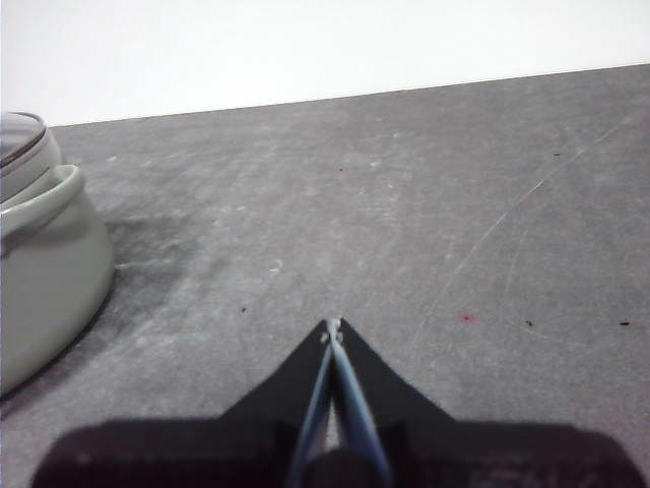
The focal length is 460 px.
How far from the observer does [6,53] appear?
0.841 m

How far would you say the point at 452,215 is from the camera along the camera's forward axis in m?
0.401

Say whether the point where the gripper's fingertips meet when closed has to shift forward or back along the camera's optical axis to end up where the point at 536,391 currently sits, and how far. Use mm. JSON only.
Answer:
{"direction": "forward", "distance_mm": 109}

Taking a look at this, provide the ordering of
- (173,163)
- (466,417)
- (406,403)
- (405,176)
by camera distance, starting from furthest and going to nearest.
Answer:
(173,163) → (405,176) → (466,417) → (406,403)

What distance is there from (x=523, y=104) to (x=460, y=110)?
0.258 feet

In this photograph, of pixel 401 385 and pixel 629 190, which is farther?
pixel 629 190

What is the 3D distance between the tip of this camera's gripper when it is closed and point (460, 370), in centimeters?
15.5

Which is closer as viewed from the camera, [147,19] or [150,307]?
[150,307]

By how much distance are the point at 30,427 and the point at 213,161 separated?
1.305 feet

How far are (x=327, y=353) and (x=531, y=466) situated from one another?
0.060 metres

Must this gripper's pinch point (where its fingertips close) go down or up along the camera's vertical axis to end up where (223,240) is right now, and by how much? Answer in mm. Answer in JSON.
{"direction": "up", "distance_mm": 28}

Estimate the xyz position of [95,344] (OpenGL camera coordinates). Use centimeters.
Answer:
(-17.2, -7.4, -33.4)

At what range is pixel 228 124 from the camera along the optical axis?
739 mm

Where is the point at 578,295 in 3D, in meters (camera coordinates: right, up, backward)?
(0.157, -0.034, -0.295)

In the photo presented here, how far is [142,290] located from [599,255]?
351 mm

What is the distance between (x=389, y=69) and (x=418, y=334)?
1.832ft

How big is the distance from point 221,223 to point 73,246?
16.1 cm

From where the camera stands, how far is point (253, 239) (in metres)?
0.422

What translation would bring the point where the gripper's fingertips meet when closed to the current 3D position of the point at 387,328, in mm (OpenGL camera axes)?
(36, -31, -165)

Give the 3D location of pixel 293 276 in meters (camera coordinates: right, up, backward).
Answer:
(-0.032, -0.027, -0.364)

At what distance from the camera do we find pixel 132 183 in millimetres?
587

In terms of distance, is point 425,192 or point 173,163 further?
point 173,163

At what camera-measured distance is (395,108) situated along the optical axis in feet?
2.206

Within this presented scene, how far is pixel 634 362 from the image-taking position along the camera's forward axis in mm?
248

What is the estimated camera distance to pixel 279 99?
0.797m

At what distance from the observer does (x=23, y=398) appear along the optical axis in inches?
11.80

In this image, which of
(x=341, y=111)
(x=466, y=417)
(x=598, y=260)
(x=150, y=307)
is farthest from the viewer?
(x=341, y=111)
